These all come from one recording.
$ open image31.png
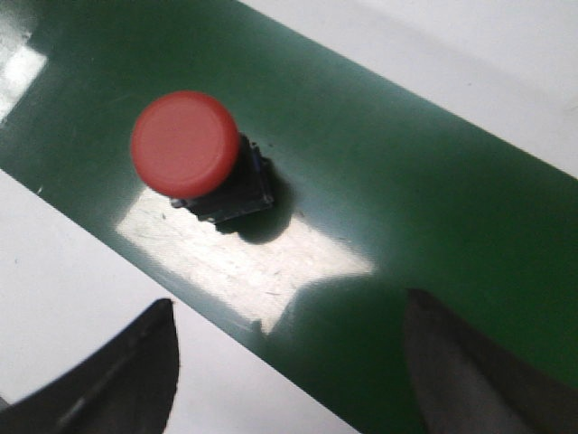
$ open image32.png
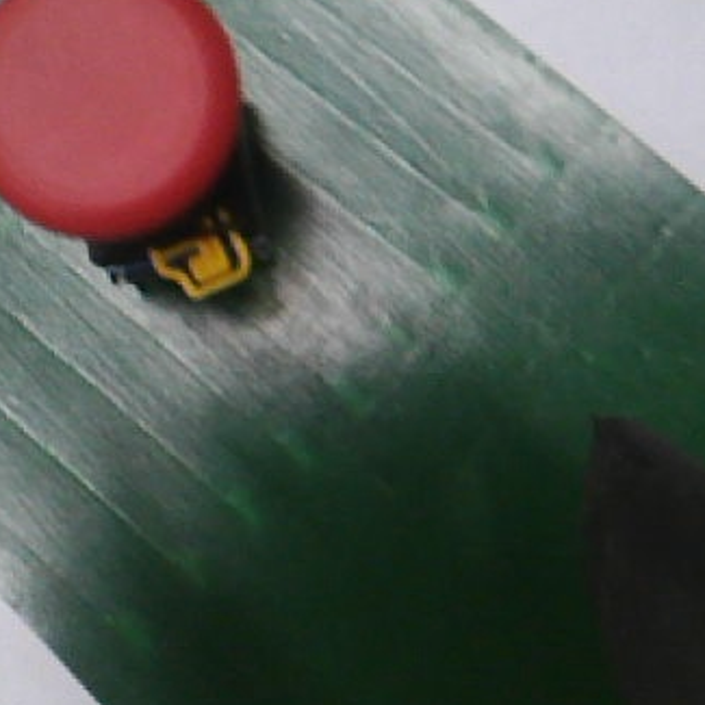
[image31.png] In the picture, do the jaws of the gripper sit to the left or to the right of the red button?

right

